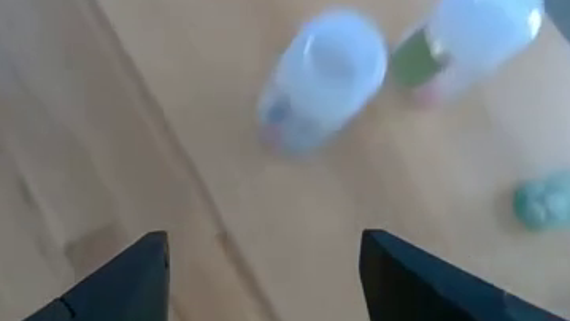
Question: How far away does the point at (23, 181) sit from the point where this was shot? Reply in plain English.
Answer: Its depth is about 320 millimeters.

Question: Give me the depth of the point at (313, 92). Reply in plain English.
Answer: Roughly 169 millimeters.

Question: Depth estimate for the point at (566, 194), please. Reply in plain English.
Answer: Around 228 millimeters.

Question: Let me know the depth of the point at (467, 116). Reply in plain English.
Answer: Estimated at 247 millimeters.

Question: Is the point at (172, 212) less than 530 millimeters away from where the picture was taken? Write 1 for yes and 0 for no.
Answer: 1

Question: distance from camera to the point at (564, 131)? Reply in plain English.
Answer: The depth is 259 millimeters.

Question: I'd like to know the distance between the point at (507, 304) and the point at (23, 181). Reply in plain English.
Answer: Looks like 317 millimeters.

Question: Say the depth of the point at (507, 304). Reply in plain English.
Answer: Roughly 76 millimeters from the viewpoint.

